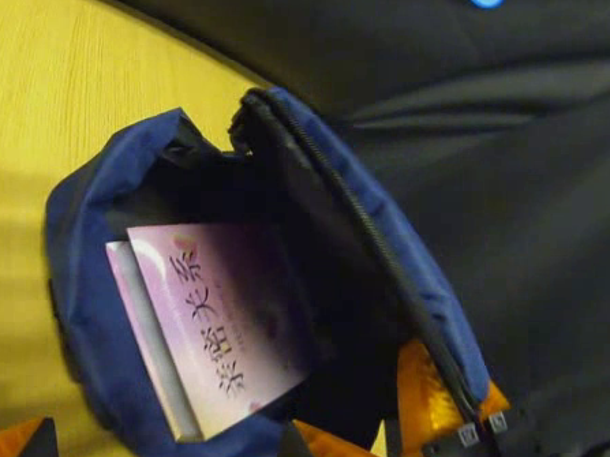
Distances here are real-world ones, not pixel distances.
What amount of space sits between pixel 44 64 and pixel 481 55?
0.609 meters

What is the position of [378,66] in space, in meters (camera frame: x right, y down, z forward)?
(0.126, -0.277, 0.625)

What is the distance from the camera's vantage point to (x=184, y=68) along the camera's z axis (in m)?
0.483

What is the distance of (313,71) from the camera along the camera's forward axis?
2.060ft

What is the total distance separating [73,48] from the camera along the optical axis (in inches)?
13.27

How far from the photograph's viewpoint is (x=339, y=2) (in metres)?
0.473

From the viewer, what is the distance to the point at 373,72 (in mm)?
641

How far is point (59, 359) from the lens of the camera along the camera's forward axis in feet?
0.779

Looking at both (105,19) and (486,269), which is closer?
(105,19)

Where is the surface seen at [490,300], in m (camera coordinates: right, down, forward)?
(0.324, 0.129, 0.693)

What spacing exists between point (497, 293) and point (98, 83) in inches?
26.22

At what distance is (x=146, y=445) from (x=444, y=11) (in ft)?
2.072

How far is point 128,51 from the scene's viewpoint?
406 millimetres

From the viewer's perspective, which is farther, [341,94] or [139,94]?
[341,94]

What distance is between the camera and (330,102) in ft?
2.410

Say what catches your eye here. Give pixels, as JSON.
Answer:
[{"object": "pink-purple book", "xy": [220, 314]}, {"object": "blue schoolbag", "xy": [111, 328]}]

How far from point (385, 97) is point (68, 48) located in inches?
21.03

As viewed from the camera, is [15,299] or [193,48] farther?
[193,48]
